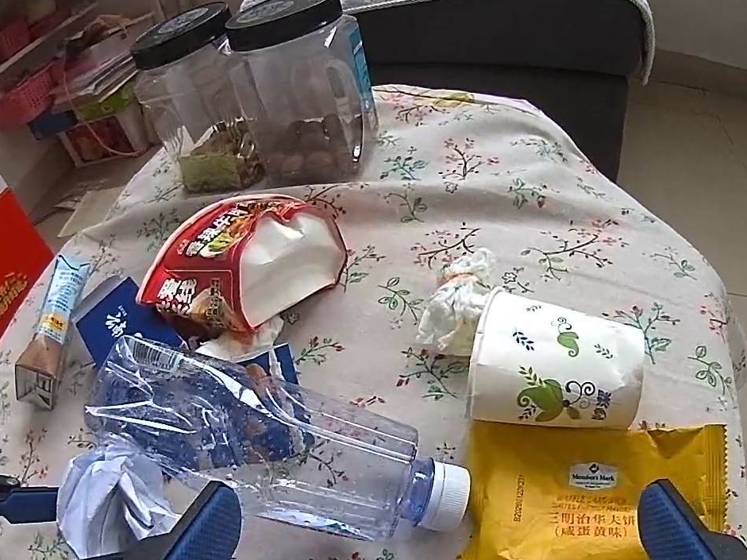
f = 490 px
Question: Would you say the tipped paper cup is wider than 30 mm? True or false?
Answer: True

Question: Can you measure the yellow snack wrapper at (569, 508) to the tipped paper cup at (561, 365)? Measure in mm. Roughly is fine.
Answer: 67 mm

